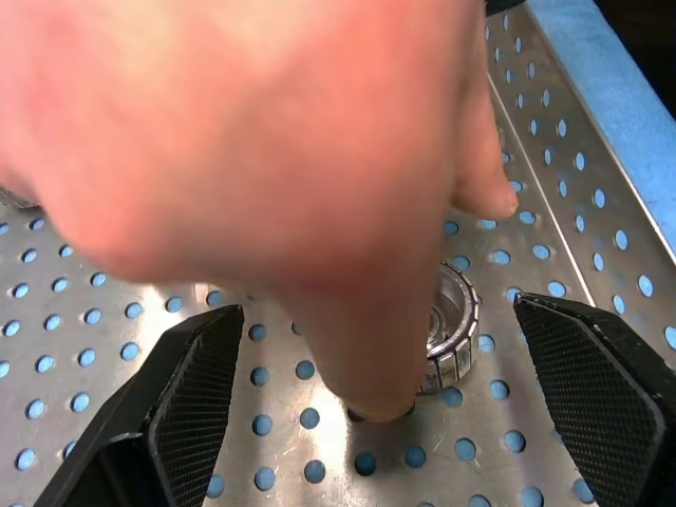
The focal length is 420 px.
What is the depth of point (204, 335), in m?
0.081
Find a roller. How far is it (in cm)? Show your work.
Location: (451, 337)
Edge pixels: (443, 389), (462, 274)
Apparent span = √((462 − 443)² + (389 − 274)²) = 117 px
Physical span ≈ 3.5 cm
Depth = focal length × physical span ÷ apparent span = 420 × 3.5 ÷ 117 = 12.6 cm
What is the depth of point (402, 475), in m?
0.118
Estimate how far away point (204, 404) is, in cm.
7.6
